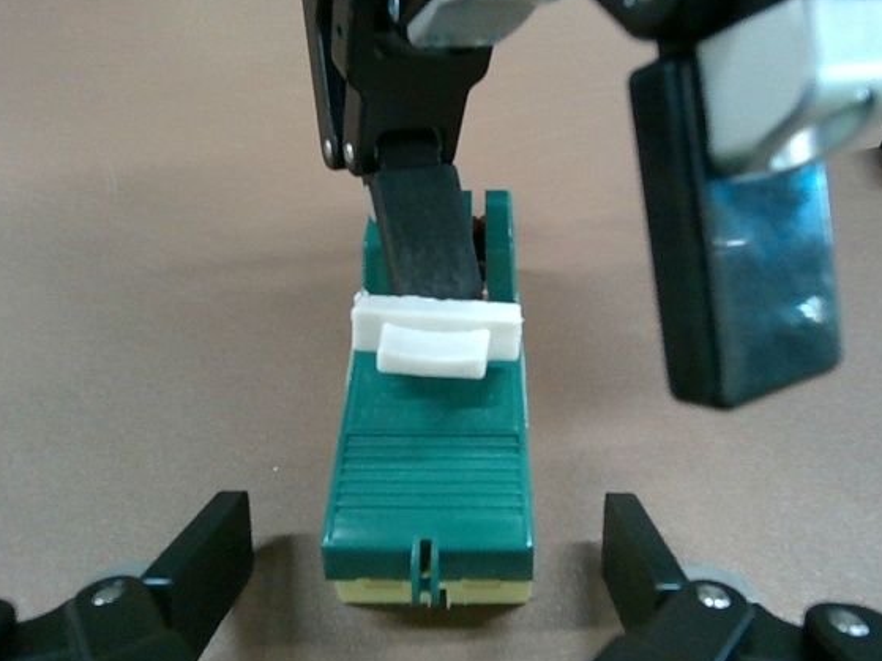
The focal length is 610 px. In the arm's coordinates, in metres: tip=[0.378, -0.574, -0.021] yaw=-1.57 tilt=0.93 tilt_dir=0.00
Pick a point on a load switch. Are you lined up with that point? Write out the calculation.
Load switch: at (431, 451)
Spot straight below the gripper: (428, 529)
Offset right in the picture ~ 0.004 m
Offset up in the picture ~ -0.002 m
Picture right, in the arm's axes = (cos(yaw), sin(yaw)) = (cos(-1.57), sin(-1.57)) = (0.001, -1.000)
Picture up, in the arm's axes = (-sin(yaw), cos(yaw)) = (1.000, 0.001)
Move = offset right * picture right + offset up * picture up = 0.004 * (0.001, -1.000) + (-0.002) * (1.000, 0.001) = (-0.002, -0.004) m
Target = tip + move = (0.378, -0.574) + (-0.002, -0.004) = (0.376, -0.578) m
Length of the move = sqrt((-0.002)**2 + (-0.004)**2) = 0.004 m
Lined up (within 0.02 m)? 0.004 < 0.02, so yes
